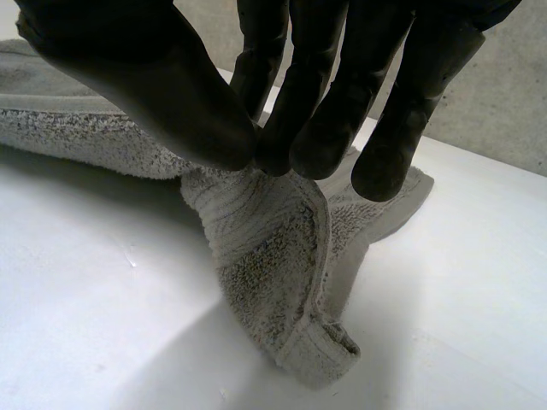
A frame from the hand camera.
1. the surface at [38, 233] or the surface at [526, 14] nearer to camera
surface at [38, 233]
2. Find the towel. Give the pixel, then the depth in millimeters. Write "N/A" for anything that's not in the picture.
[266, 248], 166 mm
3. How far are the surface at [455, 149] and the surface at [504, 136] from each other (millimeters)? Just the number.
81
